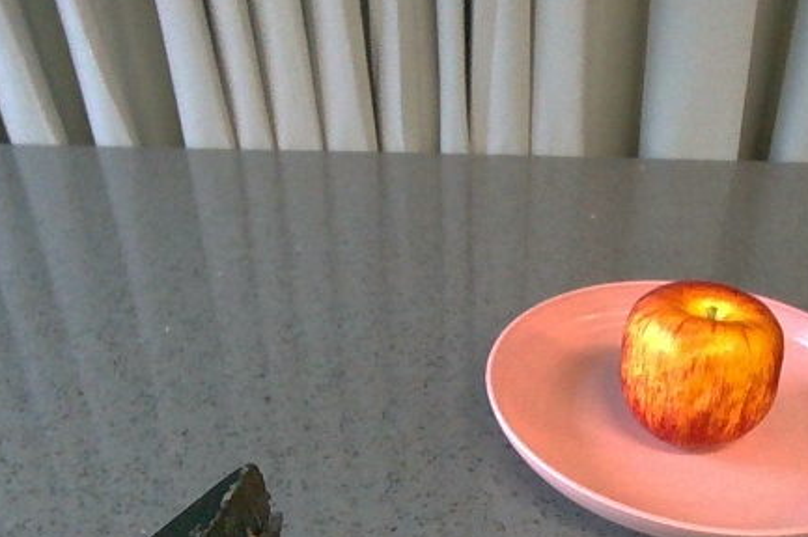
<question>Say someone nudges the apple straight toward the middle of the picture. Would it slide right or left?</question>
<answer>left</answer>
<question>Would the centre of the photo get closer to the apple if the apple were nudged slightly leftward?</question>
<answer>yes</answer>
